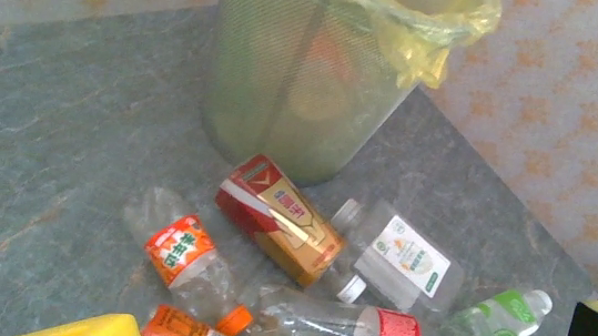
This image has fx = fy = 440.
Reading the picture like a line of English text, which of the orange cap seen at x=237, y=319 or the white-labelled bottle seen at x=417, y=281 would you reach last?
the white-labelled bottle
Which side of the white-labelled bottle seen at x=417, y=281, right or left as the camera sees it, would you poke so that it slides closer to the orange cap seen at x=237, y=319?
right
